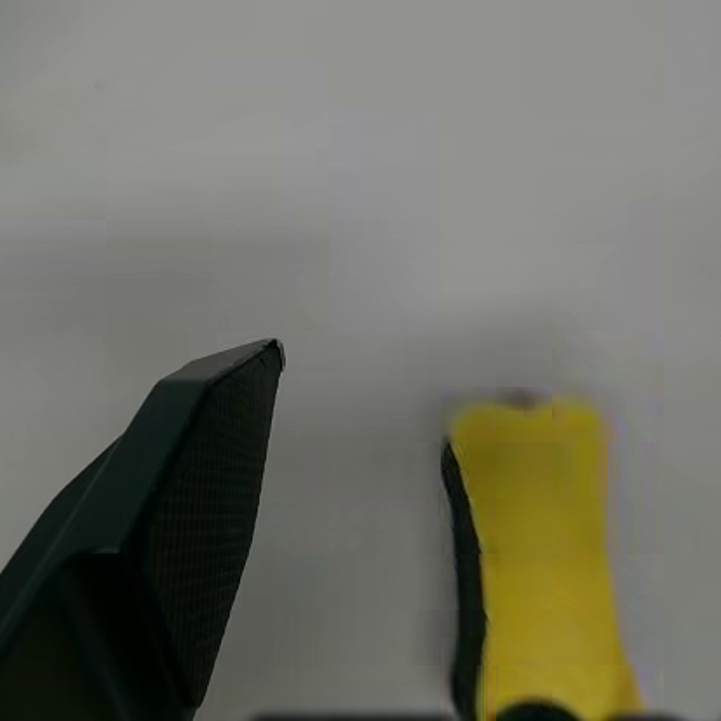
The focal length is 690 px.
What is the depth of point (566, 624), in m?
0.150
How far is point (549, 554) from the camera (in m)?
0.156
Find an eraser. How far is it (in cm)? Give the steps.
Pixel: (539, 556)
Edge pixels: (455, 564), (608, 558)
Size in the image = √((608 − 455)² + (564 − 558)²) = 153 px
True size ≈ 3.5 cm
Depth = focal length × true size / size in the image = 690 × 3.5 / 153 = 15.8 cm
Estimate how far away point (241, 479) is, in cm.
8.5
